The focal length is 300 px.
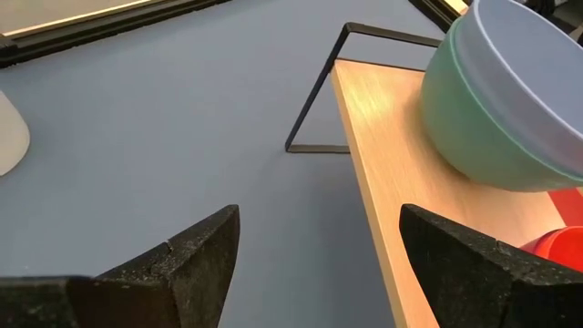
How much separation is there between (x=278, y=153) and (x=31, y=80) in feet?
0.92

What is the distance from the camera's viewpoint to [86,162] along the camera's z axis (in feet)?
0.97

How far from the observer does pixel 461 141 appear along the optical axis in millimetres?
208

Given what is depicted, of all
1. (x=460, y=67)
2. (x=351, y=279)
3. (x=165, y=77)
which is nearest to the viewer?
(x=460, y=67)

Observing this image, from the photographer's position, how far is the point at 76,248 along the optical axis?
26.3cm

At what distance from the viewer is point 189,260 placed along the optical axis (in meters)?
0.07

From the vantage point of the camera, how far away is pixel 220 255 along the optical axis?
0.08 metres

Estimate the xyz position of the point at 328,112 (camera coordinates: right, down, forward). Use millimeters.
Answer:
(50, -79, 430)

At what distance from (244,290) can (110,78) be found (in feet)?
0.94

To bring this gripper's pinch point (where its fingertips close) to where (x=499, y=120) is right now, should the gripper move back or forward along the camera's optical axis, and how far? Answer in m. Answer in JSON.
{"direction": "forward", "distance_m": 0.065}

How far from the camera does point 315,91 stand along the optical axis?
0.957 ft

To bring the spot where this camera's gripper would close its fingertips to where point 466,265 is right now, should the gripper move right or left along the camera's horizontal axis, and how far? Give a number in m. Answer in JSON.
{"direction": "right", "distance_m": 0.032}

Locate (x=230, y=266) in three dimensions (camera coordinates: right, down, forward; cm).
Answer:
(-2.0, 3.1, 9.3)

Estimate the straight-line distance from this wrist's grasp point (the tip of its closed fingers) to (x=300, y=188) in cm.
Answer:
25.2

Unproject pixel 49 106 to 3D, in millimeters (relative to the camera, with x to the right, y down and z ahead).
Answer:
(-259, -64, 309)

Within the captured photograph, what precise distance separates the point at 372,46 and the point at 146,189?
44.3 centimetres

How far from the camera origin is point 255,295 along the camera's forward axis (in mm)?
294

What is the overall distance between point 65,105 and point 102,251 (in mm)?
168

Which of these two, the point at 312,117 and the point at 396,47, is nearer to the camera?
the point at 312,117

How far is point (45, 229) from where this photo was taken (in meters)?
0.26

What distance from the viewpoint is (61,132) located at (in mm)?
301

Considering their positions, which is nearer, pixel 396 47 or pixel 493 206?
pixel 493 206

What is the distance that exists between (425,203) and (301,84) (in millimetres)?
277

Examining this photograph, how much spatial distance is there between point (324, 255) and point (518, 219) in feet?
0.61

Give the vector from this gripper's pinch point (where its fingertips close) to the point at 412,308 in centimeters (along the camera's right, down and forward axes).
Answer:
(6.3, 6.9, 7.3)

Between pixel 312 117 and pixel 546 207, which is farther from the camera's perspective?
pixel 312 117

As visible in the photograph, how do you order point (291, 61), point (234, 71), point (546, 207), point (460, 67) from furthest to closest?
point (291, 61), point (234, 71), point (546, 207), point (460, 67)
